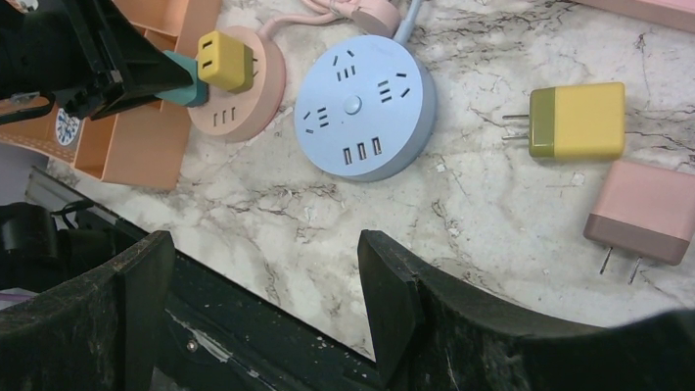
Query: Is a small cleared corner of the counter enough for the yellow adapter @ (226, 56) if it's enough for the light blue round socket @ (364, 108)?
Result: yes
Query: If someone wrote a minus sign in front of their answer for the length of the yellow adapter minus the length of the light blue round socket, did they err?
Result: no
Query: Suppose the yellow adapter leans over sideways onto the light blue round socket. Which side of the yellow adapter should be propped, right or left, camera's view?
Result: right
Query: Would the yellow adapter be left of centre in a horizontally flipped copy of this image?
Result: no
